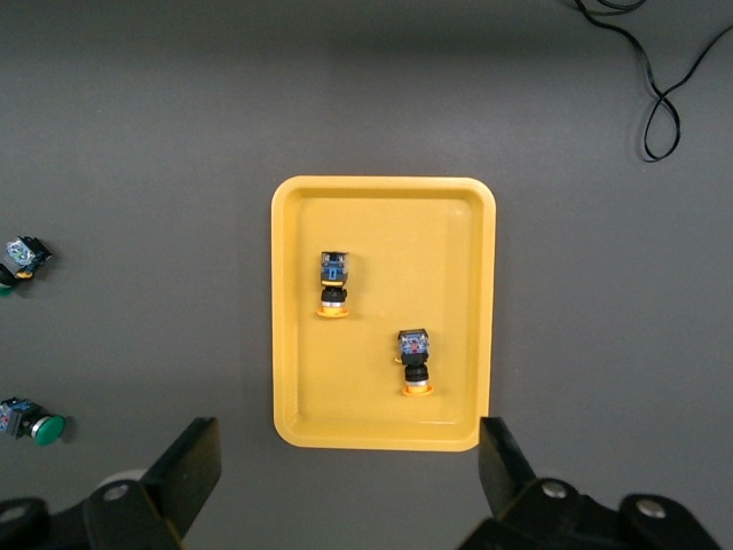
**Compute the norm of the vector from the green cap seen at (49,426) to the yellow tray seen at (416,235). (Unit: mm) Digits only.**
542

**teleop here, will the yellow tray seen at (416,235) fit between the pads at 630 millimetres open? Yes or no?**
Yes

